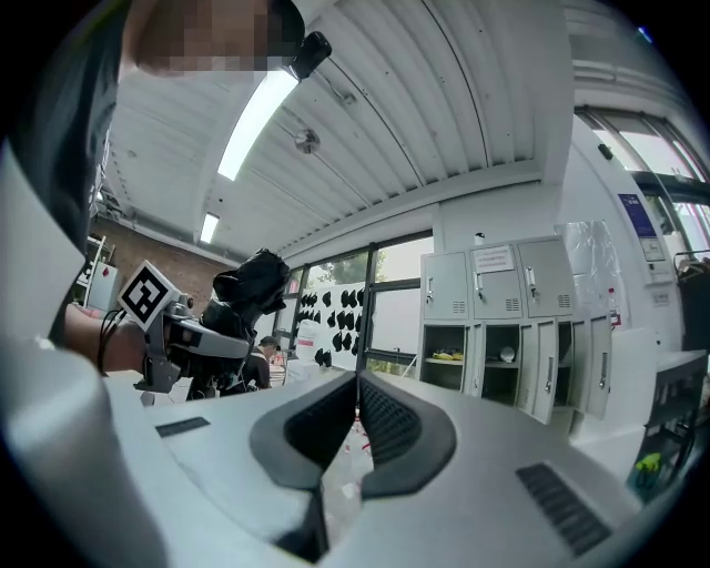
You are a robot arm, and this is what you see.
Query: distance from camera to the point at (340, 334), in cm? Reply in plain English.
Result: The point at (340, 334) is at a depth of 242.4 centimetres.
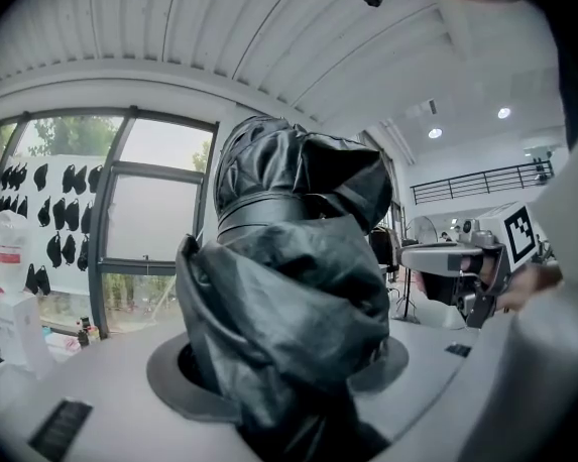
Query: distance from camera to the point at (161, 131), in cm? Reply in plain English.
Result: The point at (161, 131) is at a depth of 108.8 centimetres.
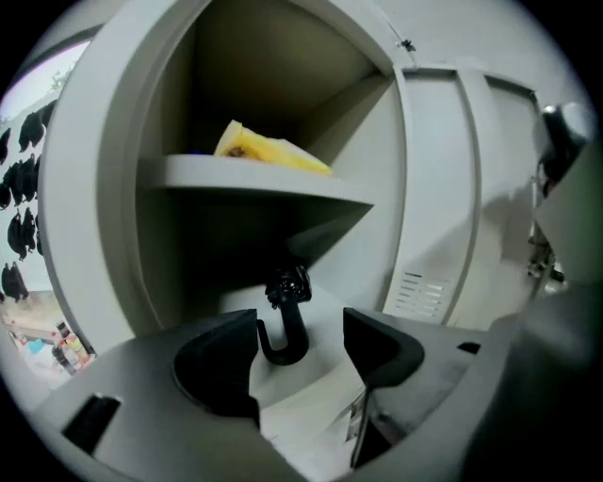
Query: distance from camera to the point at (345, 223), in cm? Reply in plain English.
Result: The point at (345, 223) is at a depth of 26.8 centimetres.
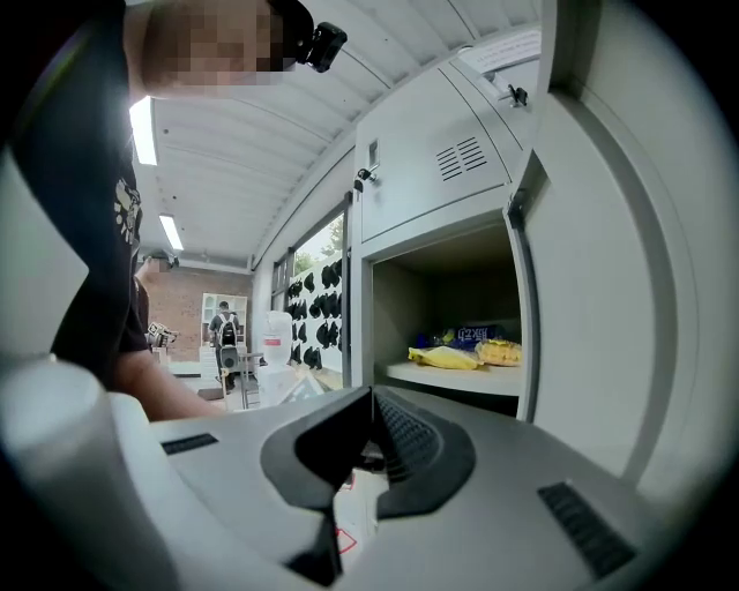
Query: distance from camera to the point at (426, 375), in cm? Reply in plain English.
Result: The point at (426, 375) is at a depth of 27.0 centimetres.
